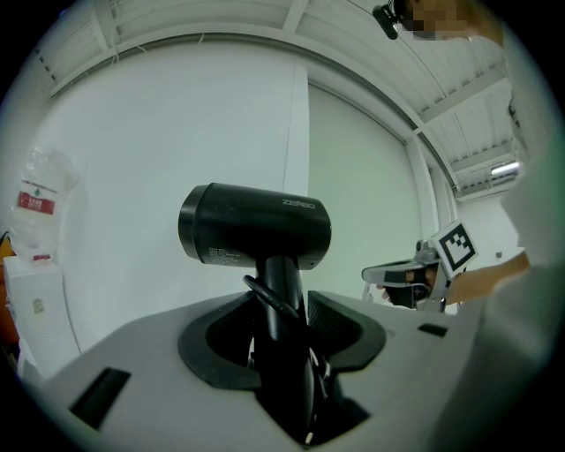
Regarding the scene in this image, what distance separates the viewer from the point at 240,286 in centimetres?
37.2

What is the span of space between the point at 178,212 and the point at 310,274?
0.60 meters

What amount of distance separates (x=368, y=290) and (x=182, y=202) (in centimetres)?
73.1

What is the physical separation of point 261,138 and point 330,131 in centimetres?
64.9

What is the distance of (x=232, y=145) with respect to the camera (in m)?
0.42

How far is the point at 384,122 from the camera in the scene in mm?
1069

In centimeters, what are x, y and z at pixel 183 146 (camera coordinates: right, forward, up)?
(-35.6, 37.1, 29.0)

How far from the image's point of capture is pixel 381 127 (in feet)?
3.61

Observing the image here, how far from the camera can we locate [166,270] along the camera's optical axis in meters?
0.32

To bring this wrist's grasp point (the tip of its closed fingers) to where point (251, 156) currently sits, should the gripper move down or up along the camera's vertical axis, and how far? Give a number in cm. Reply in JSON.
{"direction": "up", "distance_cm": 30.3}

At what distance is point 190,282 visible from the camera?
33.3 centimetres

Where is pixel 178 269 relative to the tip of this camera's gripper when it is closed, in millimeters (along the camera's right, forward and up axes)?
(-316, 218, -75)

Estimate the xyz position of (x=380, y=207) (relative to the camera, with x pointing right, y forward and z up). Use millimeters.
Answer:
(710, 839, 136)

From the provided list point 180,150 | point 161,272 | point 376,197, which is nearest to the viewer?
point 161,272

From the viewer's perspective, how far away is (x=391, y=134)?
45.38 inches

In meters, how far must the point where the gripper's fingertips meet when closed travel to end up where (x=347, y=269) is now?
0.70

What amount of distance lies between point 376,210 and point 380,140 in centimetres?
82.6

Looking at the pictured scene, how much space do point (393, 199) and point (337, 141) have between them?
0.66 m

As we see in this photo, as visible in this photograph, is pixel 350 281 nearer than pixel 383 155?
Yes

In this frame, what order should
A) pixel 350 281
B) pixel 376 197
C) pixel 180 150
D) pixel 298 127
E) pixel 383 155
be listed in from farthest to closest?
pixel 383 155 > pixel 376 197 > pixel 350 281 > pixel 298 127 > pixel 180 150

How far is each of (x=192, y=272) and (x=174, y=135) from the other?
503 mm

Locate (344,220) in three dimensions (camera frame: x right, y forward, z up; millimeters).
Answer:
(358, 723, 36)

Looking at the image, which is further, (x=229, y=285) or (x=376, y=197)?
(x=376, y=197)

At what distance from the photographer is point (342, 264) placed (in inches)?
26.79

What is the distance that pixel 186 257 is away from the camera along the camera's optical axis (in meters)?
0.34

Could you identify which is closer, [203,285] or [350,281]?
[203,285]

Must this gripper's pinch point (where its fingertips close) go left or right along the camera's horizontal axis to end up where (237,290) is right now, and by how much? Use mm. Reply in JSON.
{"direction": "left", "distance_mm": 142}
